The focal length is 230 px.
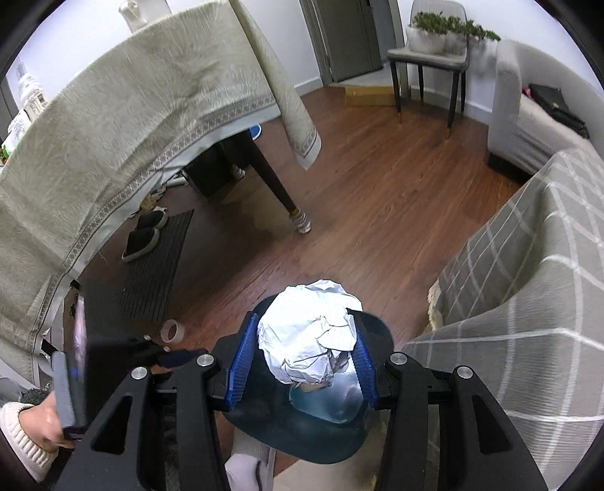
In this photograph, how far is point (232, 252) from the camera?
0.83 m

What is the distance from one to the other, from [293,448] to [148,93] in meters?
0.58

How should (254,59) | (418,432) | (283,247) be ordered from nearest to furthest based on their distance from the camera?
1. (418,432)
2. (254,59)
3. (283,247)

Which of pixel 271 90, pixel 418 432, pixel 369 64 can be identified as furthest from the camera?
pixel 369 64

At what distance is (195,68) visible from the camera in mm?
265

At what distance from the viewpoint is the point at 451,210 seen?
68.9 centimetres

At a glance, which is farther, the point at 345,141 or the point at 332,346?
the point at 345,141

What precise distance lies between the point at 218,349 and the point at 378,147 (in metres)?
1.13

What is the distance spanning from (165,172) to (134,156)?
69 millimetres

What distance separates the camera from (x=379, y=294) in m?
0.61

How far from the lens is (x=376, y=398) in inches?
2.41

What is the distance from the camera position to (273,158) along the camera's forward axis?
1129 millimetres

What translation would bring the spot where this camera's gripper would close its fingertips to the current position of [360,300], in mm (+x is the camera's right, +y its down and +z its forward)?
(161, 87, 484)

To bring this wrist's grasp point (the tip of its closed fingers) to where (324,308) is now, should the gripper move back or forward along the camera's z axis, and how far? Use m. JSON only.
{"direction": "back", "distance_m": 0.026}

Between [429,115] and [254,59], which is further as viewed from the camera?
[429,115]

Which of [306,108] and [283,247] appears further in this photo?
[306,108]

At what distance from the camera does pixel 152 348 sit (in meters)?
0.19

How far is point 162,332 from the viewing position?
2.197 feet

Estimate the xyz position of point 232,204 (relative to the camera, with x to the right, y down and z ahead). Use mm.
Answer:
(-310, -226, 991)

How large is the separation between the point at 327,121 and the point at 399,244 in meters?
1.00

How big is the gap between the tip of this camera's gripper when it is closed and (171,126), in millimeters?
386

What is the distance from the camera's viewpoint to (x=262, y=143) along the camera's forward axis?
1276 millimetres

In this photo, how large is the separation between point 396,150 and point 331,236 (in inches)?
22.85

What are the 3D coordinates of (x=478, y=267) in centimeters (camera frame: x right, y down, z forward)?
(17.4, 1.2, 18.0)

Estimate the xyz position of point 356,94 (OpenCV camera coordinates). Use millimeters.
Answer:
(377, -1093, 1270)

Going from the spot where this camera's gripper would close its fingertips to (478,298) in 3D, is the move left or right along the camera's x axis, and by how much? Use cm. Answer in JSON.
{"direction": "right", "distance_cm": 16.5}

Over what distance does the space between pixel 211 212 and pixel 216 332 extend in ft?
1.90
